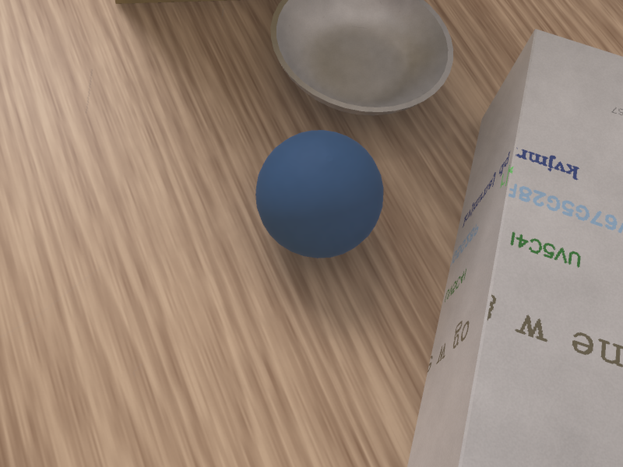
Query: is the ball at <319, 194> thinner than 100 millimetres across
Result: Yes
Query: Distance from camera: which is greater, the bowl at <363, 52> or the ball at <319, 194>?
Result: bowl
